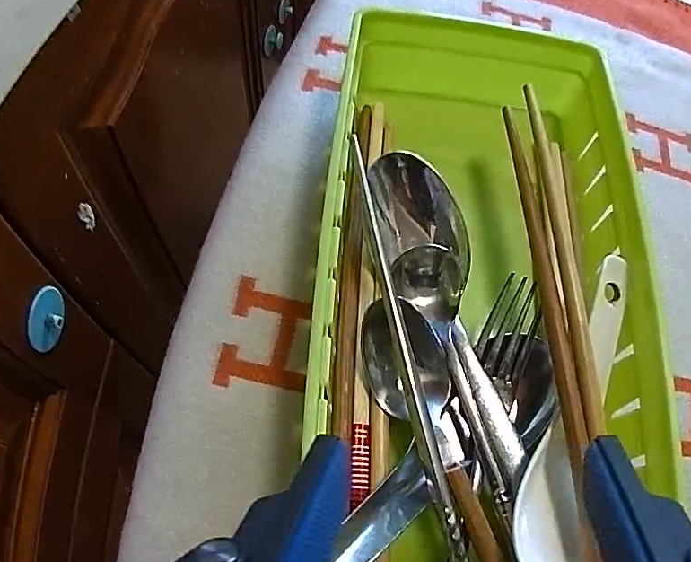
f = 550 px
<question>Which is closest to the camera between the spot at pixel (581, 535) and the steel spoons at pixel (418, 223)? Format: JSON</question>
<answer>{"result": "spot at pixel (581, 535)"}</answer>
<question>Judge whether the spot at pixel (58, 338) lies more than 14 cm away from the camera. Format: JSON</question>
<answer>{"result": true}</answer>
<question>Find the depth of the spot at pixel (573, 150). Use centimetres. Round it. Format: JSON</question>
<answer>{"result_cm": 24}</answer>
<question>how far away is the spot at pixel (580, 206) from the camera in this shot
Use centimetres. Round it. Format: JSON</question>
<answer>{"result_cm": 23}</answer>
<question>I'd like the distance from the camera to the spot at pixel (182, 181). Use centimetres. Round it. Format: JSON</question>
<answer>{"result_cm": 46}</answer>
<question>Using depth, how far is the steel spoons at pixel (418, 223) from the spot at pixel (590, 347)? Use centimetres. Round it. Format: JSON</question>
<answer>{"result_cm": 8}</answer>
